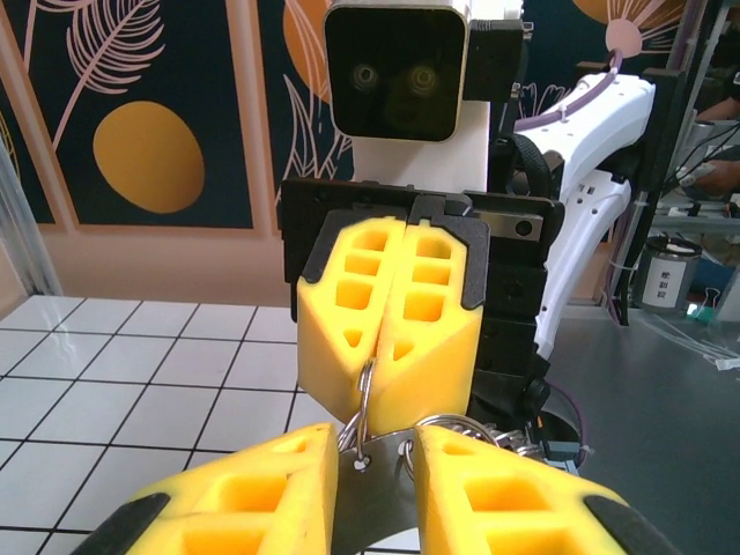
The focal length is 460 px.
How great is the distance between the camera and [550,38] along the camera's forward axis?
1.981ft

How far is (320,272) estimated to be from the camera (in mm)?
128

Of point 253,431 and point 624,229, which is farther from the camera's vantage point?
point 624,229

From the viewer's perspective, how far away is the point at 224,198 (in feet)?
2.476

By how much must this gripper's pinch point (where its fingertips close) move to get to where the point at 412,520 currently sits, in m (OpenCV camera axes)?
(0.009, 0.023, 0.014)

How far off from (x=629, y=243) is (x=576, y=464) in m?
0.373

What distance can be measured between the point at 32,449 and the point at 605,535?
639 mm

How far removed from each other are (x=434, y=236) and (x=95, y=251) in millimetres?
845

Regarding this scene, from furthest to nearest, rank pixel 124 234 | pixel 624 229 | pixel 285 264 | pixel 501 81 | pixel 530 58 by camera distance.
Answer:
pixel 124 234
pixel 624 229
pixel 530 58
pixel 285 264
pixel 501 81

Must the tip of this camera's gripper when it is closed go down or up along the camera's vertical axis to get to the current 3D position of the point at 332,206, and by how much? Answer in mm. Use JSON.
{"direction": "up", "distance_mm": 61}

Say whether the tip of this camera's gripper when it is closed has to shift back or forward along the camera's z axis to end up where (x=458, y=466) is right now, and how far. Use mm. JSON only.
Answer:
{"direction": "back", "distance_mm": 22}

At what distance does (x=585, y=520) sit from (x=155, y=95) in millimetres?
771

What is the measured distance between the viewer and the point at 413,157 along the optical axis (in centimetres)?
17.2

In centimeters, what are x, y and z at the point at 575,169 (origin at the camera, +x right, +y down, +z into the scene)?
(15.6, -8.3, 34.3)

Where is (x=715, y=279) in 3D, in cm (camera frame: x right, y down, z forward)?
(56.4, -0.1, 73.5)

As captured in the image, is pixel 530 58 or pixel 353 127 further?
pixel 530 58

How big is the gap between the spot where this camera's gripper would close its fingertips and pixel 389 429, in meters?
0.014

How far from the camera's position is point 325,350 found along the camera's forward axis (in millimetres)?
113

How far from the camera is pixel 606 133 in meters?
0.365

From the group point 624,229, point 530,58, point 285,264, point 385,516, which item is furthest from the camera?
point 624,229

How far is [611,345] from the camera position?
27.28 inches

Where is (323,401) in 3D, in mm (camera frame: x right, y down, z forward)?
(-12, 32, 120)

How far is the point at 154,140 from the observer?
2.335 feet

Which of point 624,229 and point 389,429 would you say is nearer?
point 389,429

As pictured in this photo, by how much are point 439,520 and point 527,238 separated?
127 millimetres

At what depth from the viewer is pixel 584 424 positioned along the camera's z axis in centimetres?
54.1

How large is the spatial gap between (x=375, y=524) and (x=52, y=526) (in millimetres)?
491
